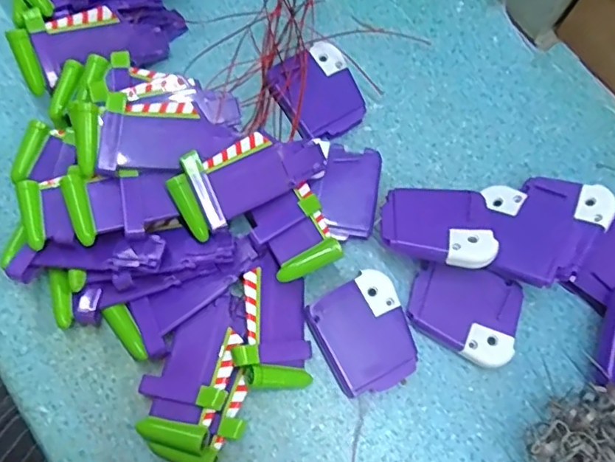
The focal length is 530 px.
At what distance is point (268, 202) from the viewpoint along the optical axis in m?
0.305

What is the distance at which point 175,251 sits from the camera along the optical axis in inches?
11.44

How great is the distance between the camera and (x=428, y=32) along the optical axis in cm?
37.0

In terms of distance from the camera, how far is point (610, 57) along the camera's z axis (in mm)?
349

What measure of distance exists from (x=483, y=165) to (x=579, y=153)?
66 millimetres

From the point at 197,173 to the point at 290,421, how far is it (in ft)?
0.472

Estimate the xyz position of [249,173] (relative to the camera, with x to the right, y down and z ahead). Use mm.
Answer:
(-33, -32, 298)

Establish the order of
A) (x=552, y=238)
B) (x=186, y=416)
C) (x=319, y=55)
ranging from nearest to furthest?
(x=186, y=416)
(x=552, y=238)
(x=319, y=55)

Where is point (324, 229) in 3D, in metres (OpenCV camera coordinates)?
(0.009, -0.001, 0.295)

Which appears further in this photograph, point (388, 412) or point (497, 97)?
point (497, 97)

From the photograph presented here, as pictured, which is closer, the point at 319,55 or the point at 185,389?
the point at 185,389

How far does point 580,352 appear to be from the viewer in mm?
309

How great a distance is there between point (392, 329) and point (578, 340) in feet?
0.371

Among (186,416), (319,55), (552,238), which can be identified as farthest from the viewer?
(319,55)

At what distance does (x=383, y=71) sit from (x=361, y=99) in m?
0.032

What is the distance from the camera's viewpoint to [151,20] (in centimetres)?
33.9

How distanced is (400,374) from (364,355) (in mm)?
22

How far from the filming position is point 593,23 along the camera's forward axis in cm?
34.5

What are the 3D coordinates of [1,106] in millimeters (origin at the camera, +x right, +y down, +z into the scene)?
(-194, -79, 336)

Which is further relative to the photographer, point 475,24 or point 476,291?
point 475,24

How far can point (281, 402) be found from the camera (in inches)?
11.48

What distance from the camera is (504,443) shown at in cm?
29.1

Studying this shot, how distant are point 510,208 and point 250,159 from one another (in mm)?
156
